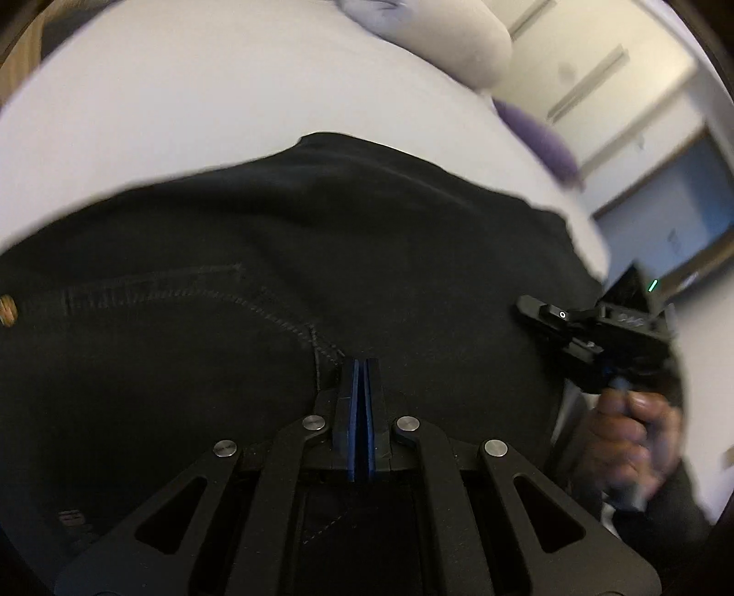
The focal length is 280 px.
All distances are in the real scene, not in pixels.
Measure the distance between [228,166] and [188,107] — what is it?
84 millimetres

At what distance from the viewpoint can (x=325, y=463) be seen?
0.225ft

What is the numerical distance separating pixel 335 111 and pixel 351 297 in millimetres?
208

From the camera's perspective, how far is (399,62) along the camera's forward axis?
0.537m

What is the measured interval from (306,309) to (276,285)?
0.73 inches

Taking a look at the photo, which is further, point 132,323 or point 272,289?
point 272,289

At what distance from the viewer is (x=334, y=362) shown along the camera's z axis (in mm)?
125

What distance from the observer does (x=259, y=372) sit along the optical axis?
4.25 inches

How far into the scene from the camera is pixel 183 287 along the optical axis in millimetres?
107

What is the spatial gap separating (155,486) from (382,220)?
0.617 feet

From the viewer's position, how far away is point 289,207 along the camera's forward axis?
14.5 centimetres

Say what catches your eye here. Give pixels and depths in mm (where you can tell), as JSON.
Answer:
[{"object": "white bed", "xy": [183, 101], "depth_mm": 145}, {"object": "purple cushion", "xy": [545, 142], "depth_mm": 738}, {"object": "grey pillow", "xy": [458, 41]}]

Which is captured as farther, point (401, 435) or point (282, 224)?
point (282, 224)

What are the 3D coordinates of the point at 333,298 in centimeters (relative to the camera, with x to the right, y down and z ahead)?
(-1.4, -0.1, 13.9)

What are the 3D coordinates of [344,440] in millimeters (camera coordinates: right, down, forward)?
(-5, 42, 75)

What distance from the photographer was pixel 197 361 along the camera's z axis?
0.098 meters

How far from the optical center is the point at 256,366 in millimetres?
108

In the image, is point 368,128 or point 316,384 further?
point 368,128
